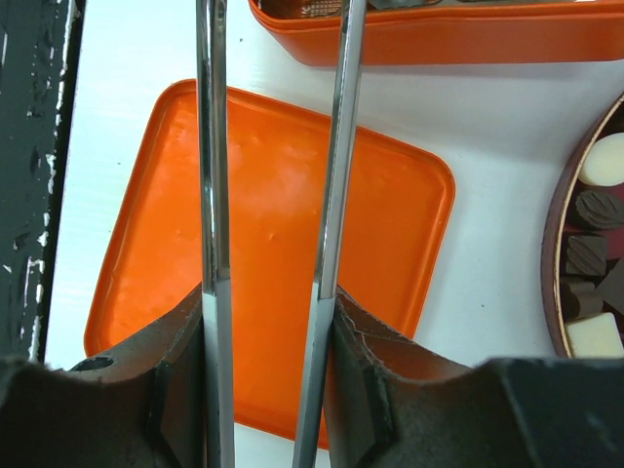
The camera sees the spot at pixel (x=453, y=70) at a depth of 27 centimetres.
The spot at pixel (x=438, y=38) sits 20 centimetres from the camera.
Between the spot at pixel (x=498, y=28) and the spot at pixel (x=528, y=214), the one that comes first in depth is the spot at pixel (x=498, y=28).
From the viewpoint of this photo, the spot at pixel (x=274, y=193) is 25 centimetres away.
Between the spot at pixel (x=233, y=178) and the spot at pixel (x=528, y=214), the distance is 18 centimetres.
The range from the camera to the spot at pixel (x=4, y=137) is 24 centimetres.
